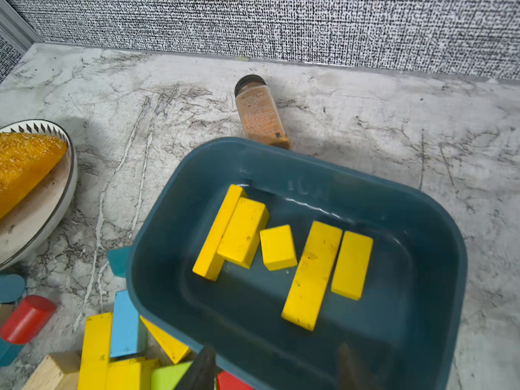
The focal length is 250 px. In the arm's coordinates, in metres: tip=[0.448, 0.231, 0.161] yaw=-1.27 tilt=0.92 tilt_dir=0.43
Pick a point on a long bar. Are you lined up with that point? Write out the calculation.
Long bar: pixel (310, 273)
Going straight down, the gripper lands at: (302, 354)
Offset right in the image ≈ 0.011 m
Offset up in the image ≈ 0.062 m
Image right, in the arm's axes = (cos(yaw), sin(yaw)) = (cos(-1.27), sin(-1.27)) = (0.296, -0.955)
Image up, in the arm's axes = (-sin(yaw), cos(yaw)) = (0.955, 0.296)
Move = offset right × image right + offset up × image up = 0.011 × (0.296, -0.955) + 0.062 × (0.955, 0.296) = (0.062, 0.008) m
New position = tip + move = (0.448, 0.231) + (0.062, 0.008) = (0.510, 0.239) m
Length of the move = √(0.062² + 0.008²) = 0.063 m
Lined up (within 0.02 m)? 0.063 ≥ 0.02, so no
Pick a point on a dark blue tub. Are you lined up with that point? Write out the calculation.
Dark blue tub: pixel (432, 273)
Going straight down, the gripper lands at: (302, 354)
Offset right in the image ≈ 0.106 m
Offset up in the image ≈ 0.055 m
Image right, in the arm's axes = (cos(yaw), sin(yaw)) = (cos(-1.27), sin(-1.27)) = (0.296, -0.955)
Image up, in the arm's axes = (-sin(yaw), cos(yaw)) = (0.955, 0.296)
Move = offset right × image right + offset up × image up = 0.106 × (0.296, -0.955) + 0.055 × (0.955, 0.296) = (0.084, -0.085) m
New position = tip + move = (0.448, 0.231) + (0.084, -0.085) = (0.532, 0.146) m
Length of the move = √(0.084² + (-0.085)²) = 0.120 m
Lined up (within 0.02 m)? 0.120 ≥ 0.02, so no
